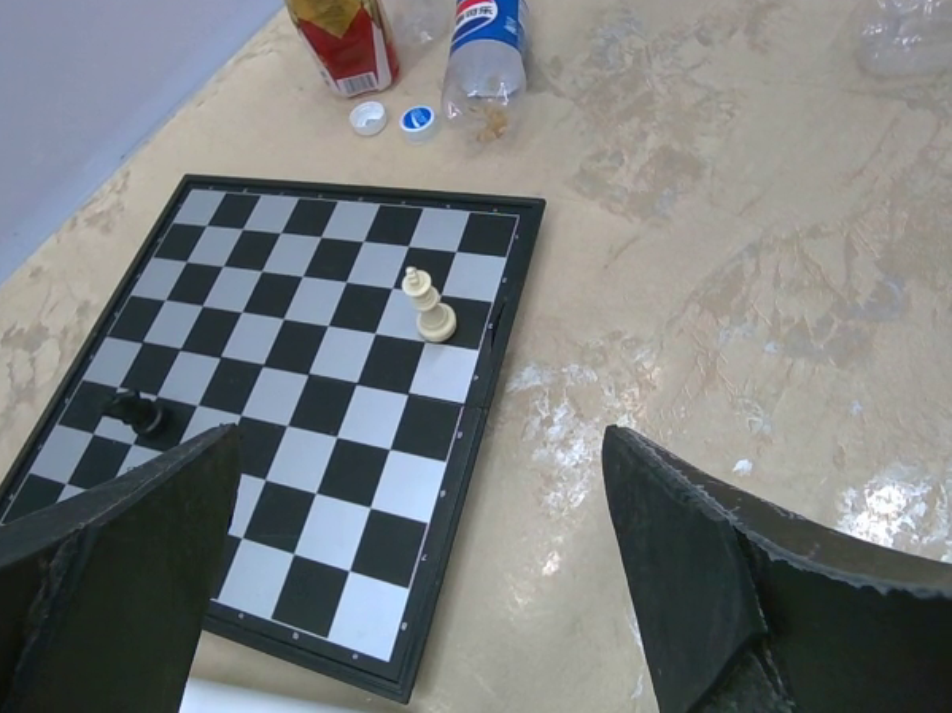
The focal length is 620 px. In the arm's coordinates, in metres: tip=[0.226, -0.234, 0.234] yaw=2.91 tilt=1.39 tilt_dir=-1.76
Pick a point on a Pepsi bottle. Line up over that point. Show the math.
Pepsi bottle: at (483, 81)
Where the gripper would land: (537, 588)
Gap right in the picture ≈ -0.006 m
Gap up in the picture ≈ 0.346 m
Picture right, in the arm's axes = (cos(yaw), sin(yaw)) = (cos(2.91), sin(2.91)) = (-0.973, 0.230)
Picture up, in the arm's axes = (-sin(yaw), cos(yaw)) = (-0.230, -0.973)
Move = gap right × picture right + gap up × picture up = -0.006 × (-0.973, 0.230) + 0.346 × (-0.230, -0.973) = (-0.074, -0.338) m
New position = tip + move = (0.226, -0.234) + (-0.074, -0.338) = (0.152, -0.572) m
Length of the move = √((-0.074)² + (-0.338)²) = 0.346 m
Lined up already (within 0.02 m)? 0.346 ≥ 0.02, so no
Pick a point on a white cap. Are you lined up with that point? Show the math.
White cap: at (367, 118)
Where the gripper would land: (537, 588)
Gap right in the picture ≈ -0.114 m
Gap up in the picture ≈ 0.381 m
Picture right, in the arm's axes = (cos(yaw), sin(yaw)) = (cos(2.91), sin(2.91)) = (-0.973, 0.230)
Picture up, in the arm's axes = (-sin(yaw), cos(yaw)) = (-0.230, -0.973)
Move = gap right × picture right + gap up × picture up = -0.114 × (-0.973, 0.230) + 0.381 × (-0.230, -0.973) = (0.023, -0.397) m
New position = tip + move = (0.226, -0.234) + (0.023, -0.397) = (0.249, -0.631) m
Length of the move = √(0.023² + (-0.397)²) = 0.398 m
Lined up (within 0.02 m)? 0.398 ≥ 0.02, so no
